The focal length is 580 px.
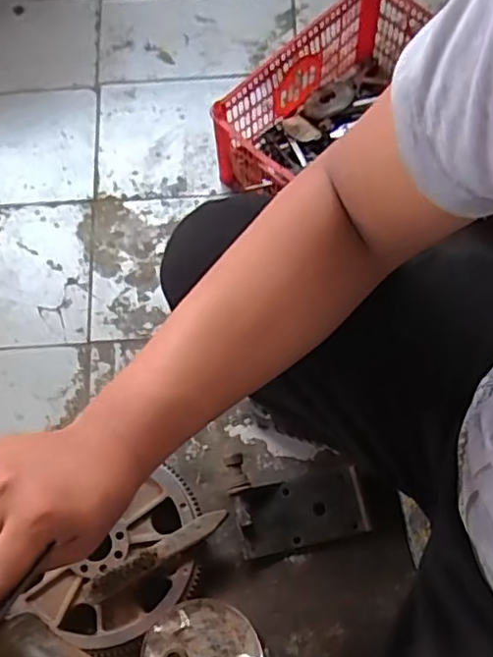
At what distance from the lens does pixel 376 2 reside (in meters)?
1.129

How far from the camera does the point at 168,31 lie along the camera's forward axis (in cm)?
133.0

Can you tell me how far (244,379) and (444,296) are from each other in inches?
9.64

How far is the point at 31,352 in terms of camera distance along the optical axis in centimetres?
103.7

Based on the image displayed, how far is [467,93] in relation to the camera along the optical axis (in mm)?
332

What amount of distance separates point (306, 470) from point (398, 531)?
171 millimetres

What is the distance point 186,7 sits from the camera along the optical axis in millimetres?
1339

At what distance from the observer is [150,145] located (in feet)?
3.998

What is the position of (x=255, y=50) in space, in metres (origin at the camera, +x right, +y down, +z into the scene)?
(0.021, -0.461, 1.272)

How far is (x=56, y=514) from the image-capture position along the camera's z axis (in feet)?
1.088

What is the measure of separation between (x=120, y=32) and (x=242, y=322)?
1.068 meters

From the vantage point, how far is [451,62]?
340 mm

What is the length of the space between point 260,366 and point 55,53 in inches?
42.46

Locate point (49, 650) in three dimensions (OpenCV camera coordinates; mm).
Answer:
(-115, 187, 300)

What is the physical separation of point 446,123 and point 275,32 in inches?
40.49

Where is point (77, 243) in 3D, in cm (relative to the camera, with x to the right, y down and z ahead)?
(-29.9, -11.9, 113.9)

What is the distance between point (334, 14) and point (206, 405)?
34.11 inches

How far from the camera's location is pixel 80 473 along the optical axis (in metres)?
0.353
